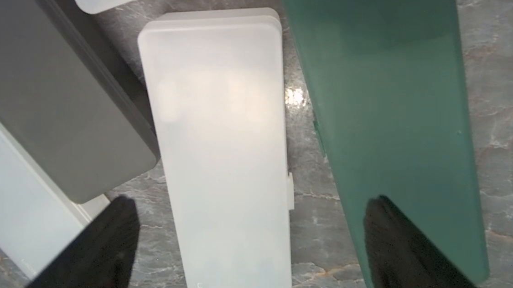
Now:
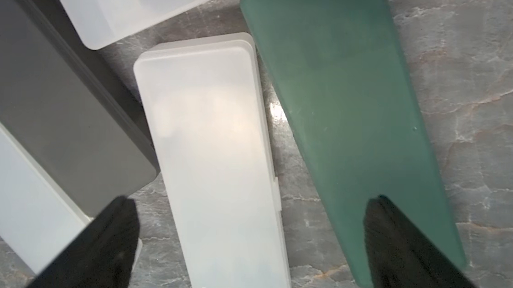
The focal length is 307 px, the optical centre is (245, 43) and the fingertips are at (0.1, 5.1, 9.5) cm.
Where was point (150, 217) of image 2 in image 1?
[142, 204]
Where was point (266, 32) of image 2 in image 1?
[301, 10]
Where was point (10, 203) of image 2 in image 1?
out of view
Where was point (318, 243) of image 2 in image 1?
[324, 241]
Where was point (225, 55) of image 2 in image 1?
[247, 33]
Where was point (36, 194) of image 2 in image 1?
[13, 174]
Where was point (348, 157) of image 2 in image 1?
[377, 158]
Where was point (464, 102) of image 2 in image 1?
[506, 105]
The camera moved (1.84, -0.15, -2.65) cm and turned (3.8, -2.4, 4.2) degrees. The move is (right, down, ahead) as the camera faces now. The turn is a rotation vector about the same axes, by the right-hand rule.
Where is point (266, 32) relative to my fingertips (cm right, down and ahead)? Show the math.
Same point in image 1: (301, 10)
Lens distortion: small
With the camera's turn undone = (301, 10) rotated by (-3.8, 2.4, -4.2) degrees = (312, 26)
Disparity in x = 312 - 266 = 46 px
Pixels from centre = 312 - 245 = 67 px
Depth = (focal length · move right - pixels from centre · move ahead) / disparity = (307 · 1.84 - 67 · (-2.65)) / 46 = (564.88 - (-177.55)) / 46 = 742.43 / 46 = 16.1 cm
Right of the camera = (x - centre x) · depth / focal length = (266 - 245) · 16.1 / 307 = 1.1 cm
Down from the camera = (y - centre y) · depth / focal length = (32 - 43) · 16.1 / 307 = -0.6 cm
From the fingertips = (right, down, depth) - fingertips = (1.1, -0.6, 16.1) - (0.1, 5.1, 9.5) = (1.0, -5.7, 6.6) cm
If I closed now, would that point be between the fingertips? no
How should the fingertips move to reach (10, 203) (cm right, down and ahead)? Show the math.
Same point in image 1: out of view, so can't triangulate
Depth by eye ≈ 21.1 cm
Right of the camera ≈ -16.2 cm
Down from the camera ≈ 10.3 cm
From the fingertips = (right, down, depth) - fingertips = (-16.2, 10.3, 21.1) - (0.1, 5.1, 9.5) = (-16.3, 5.2, 11.6) cm
If I closed now, would that point be between the fingertips? no
